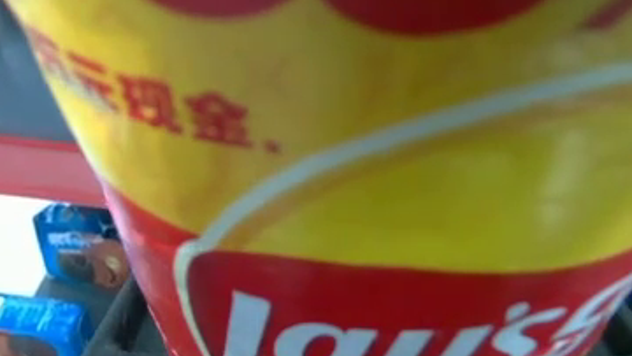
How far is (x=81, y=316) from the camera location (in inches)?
24.94

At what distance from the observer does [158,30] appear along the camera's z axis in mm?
37

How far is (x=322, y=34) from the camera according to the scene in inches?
1.40

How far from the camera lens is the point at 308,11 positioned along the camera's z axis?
0.035 m

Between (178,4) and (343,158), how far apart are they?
0.014 meters

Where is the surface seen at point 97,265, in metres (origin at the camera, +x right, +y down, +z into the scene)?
(-0.261, 0.105, 0.692)

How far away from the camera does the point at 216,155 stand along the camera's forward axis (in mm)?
42

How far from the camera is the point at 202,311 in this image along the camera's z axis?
0.056 meters

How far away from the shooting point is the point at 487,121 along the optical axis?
0.038 meters

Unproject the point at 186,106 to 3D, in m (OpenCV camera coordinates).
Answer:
(-0.009, -0.005, 0.040)

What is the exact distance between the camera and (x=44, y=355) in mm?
627

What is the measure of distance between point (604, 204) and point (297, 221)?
2.3cm

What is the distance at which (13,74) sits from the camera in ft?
1.322

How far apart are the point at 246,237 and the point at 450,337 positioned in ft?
0.070

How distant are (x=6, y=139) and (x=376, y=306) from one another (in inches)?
14.55

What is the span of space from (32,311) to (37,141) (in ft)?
1.127

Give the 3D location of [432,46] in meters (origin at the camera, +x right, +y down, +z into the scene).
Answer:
(0.007, -0.008, 0.036)
